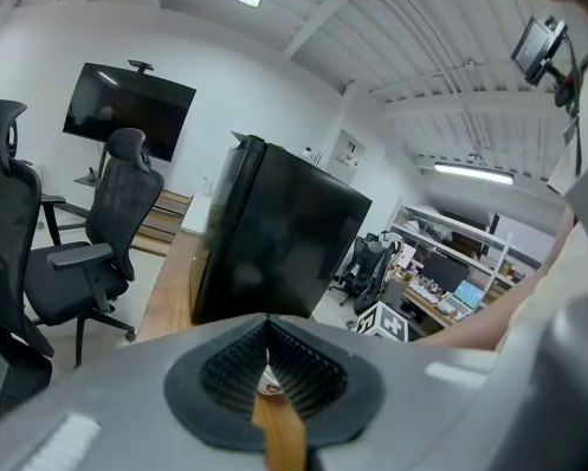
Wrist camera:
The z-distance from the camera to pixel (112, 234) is 2.0 ft.
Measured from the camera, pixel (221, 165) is 5.8 ft away.
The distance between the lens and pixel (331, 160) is 7.0 ft.
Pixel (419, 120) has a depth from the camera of 6.9 ft.
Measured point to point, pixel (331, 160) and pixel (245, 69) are 4.8 ft apart.
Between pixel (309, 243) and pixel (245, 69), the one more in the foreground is pixel (309, 243).
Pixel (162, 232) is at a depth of 5.5 ft.
